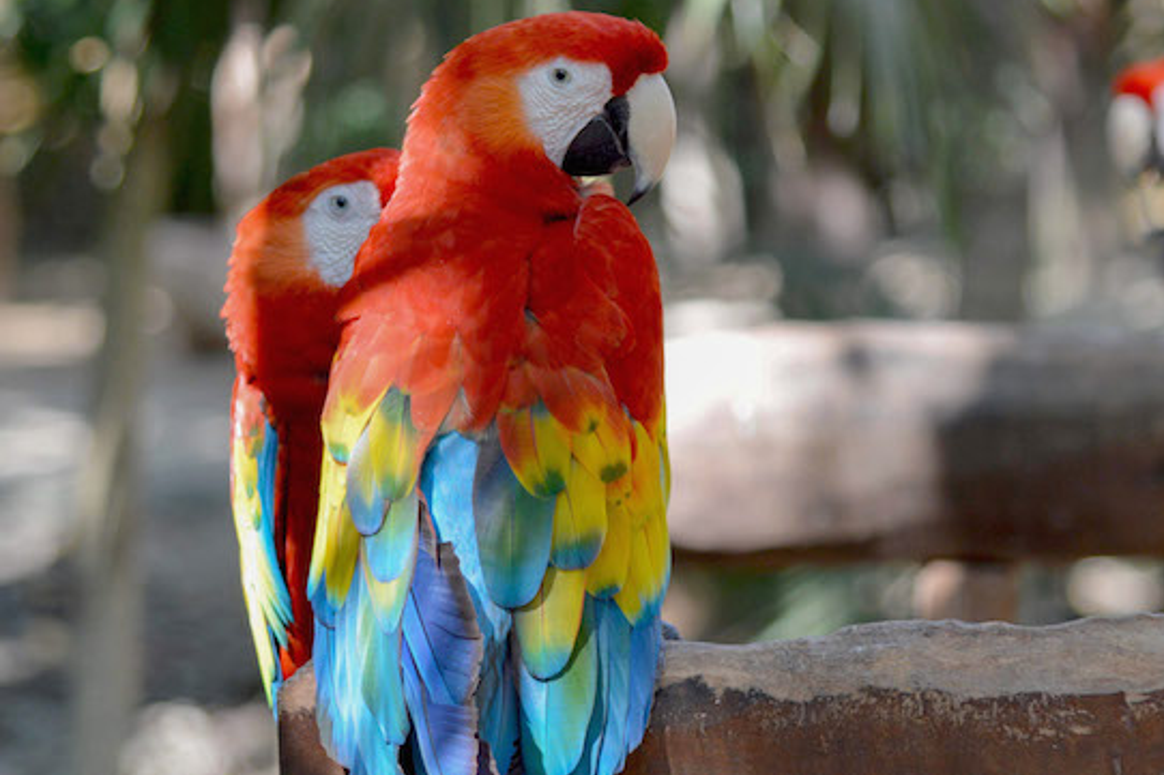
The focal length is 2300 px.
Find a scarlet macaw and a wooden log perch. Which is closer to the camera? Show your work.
Scarlet macaw: pixel (291, 383), depth ≈ 139.9 cm
Wooden log perch: pixel (973, 443), depth ≈ 182.3 cm
Depths: 139.9 < 182.3
Closer to the camera: scarlet macaw
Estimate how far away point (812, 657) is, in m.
1.237
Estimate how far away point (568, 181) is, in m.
1.353
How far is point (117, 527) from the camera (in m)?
2.124
